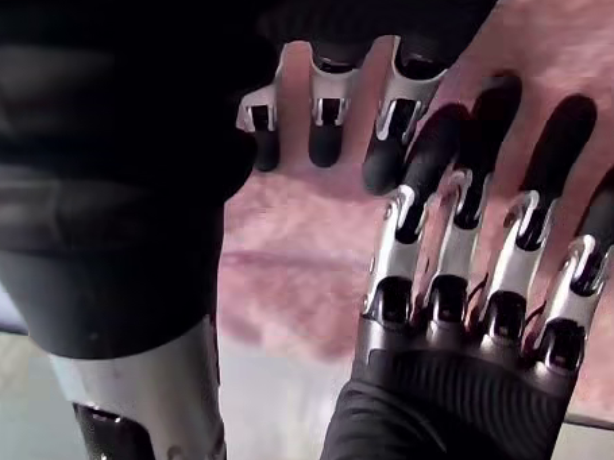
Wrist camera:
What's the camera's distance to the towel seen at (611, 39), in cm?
14.1 cm
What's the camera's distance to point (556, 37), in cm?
14.3 cm
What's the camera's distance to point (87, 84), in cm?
4.9 cm
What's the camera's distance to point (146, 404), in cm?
7.7 cm
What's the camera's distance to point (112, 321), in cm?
6.8 cm
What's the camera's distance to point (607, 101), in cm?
15.5 cm
